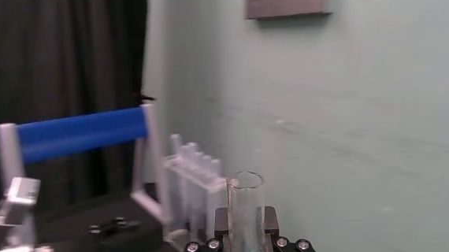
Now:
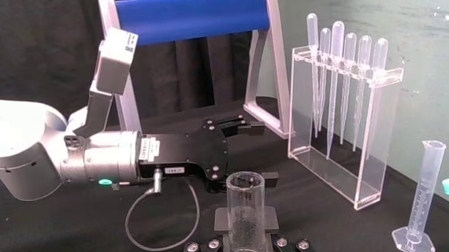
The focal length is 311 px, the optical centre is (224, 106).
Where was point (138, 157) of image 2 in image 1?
out of view
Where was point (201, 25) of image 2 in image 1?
[91, 139]
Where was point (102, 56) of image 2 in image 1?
[8, 200]
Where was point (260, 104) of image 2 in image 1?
[147, 190]
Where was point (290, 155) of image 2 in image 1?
[165, 240]
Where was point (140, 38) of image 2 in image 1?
[36, 155]
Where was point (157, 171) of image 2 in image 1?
out of view
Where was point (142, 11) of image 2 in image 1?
[39, 133]
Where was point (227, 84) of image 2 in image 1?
[119, 171]
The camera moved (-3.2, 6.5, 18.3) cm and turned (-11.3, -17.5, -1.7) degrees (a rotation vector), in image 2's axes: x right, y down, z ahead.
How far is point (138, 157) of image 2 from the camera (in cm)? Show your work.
Same point in image 1: out of view, so can't triangulate
Depth by eye ≈ 33.4 cm
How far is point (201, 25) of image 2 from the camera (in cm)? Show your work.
Same point in image 1: (91, 139)
Lens distortion: small
With the camera's turn undone = (91, 139) rotated by (11.3, 17.5, 1.7) degrees = (194, 75)
Parallax in y = 75 - 25 = 50 px
Pixels from centre = 75 - 106 = -31 px
Depth = (focal length × move down - pixels from centre × move ahead) / parallax = (311 × 6.5 - (-31) × 18.3) / 50 = (2021.5 - (-567.3)) / 50 = 2588.8 / 50 = 51.8 cm
